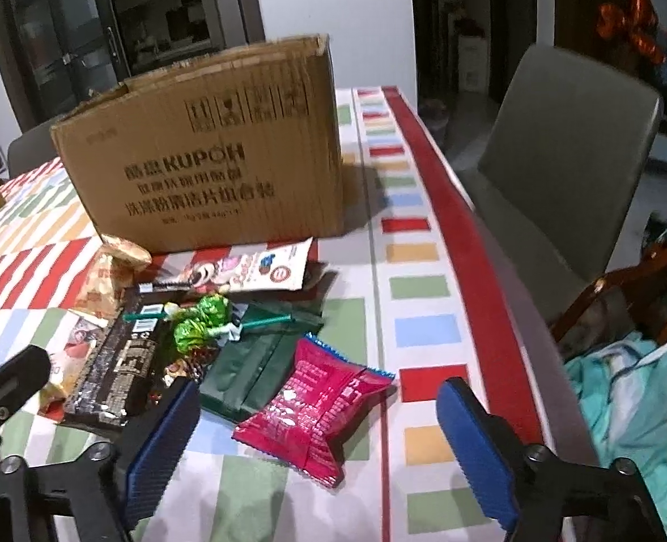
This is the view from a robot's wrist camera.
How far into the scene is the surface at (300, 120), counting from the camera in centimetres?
The surface at (300, 120) sits about 21.2 cm away.
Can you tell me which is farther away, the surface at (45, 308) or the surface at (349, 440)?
The surface at (45, 308) is further.
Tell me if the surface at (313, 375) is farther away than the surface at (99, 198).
nope
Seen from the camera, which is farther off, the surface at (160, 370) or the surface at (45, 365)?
The more distant is the surface at (160, 370).
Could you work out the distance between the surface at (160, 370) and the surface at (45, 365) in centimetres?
It's about 8.3 cm.
